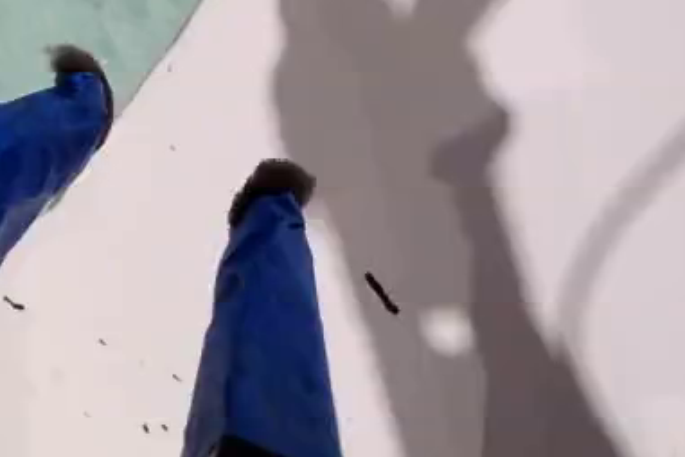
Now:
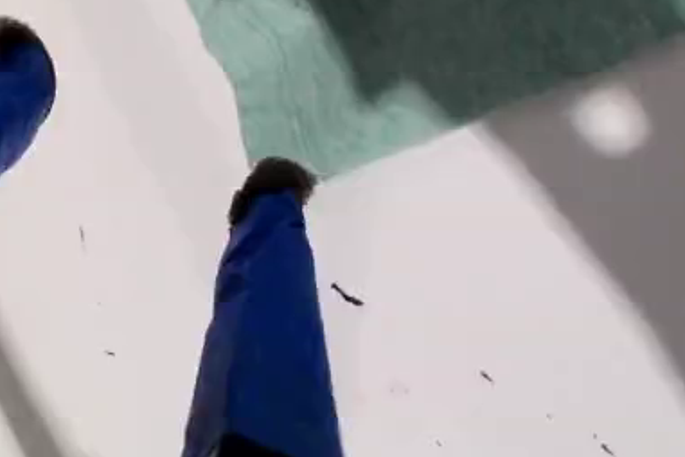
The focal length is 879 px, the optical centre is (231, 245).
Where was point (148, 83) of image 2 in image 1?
out of view
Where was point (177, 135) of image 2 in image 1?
out of view
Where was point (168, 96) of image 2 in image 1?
out of view
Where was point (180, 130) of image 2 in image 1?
out of view
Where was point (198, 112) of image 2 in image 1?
out of view
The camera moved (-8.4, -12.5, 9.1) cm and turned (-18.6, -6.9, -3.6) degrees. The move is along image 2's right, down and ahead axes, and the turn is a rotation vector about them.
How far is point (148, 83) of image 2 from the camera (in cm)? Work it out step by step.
Same point in image 1: out of view, so can't triangulate
Depth: about 27.0 cm
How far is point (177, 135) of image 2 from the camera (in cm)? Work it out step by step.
Same point in image 1: out of view, so can't triangulate
Depth: about 27.3 cm
